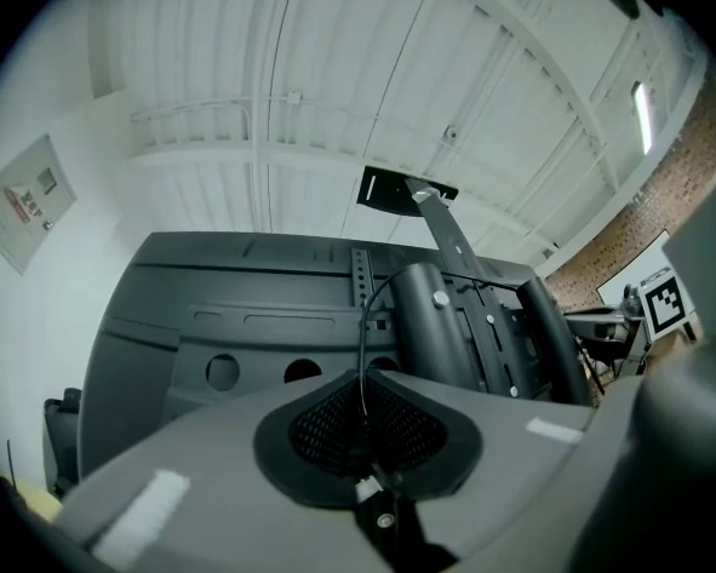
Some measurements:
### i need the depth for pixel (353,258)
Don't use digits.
Eleven inches

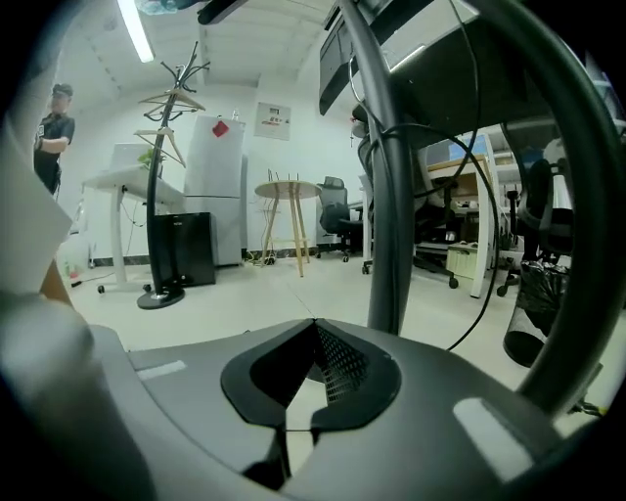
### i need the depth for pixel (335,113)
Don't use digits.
Eighty inches

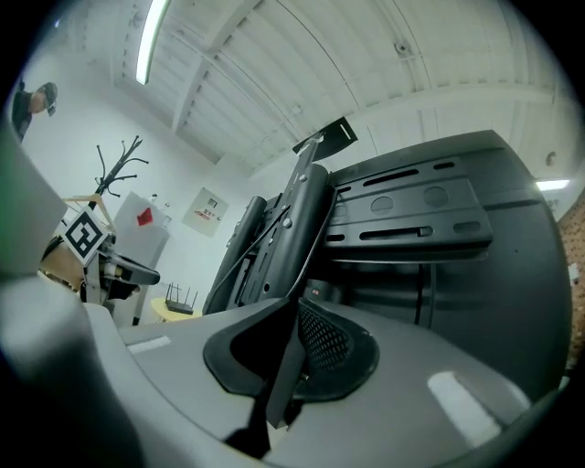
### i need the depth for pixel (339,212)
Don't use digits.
Eight inches

